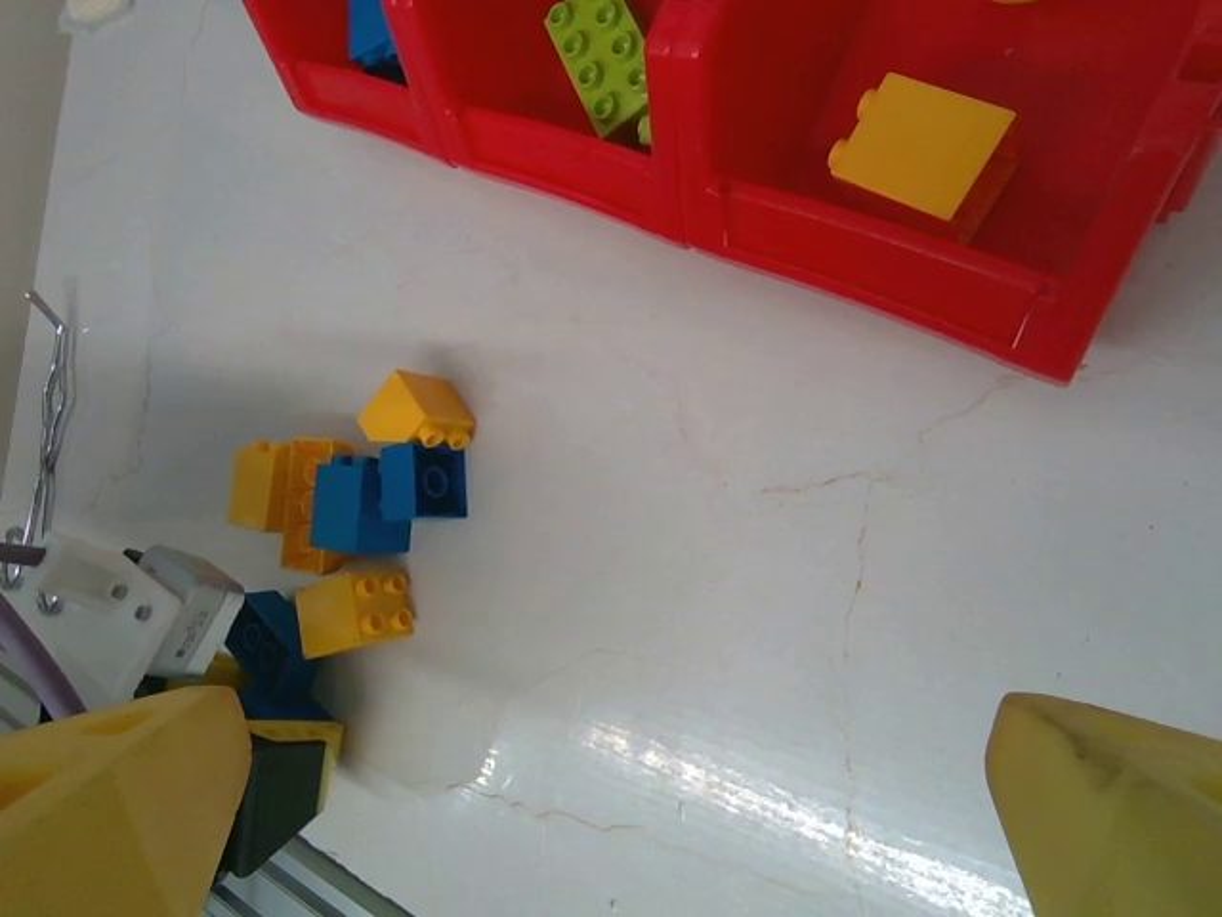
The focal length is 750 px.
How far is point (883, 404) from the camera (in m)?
0.241
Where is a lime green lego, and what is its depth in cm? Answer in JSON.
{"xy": [596, 33], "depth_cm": 28.3}
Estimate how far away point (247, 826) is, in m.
0.298
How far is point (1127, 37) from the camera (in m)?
0.210
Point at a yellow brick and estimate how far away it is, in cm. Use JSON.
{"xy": [417, 409], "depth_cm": 30.8}
